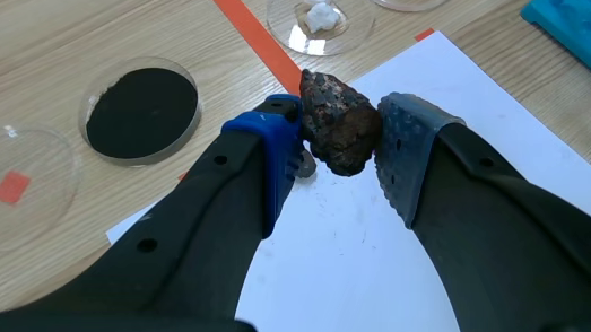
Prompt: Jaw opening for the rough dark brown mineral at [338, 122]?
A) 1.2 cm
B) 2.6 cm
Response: B

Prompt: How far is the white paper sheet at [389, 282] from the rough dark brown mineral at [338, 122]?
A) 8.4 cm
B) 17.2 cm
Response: B

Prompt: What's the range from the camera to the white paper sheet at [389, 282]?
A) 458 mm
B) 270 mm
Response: B

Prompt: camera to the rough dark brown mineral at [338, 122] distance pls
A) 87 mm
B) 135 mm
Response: B

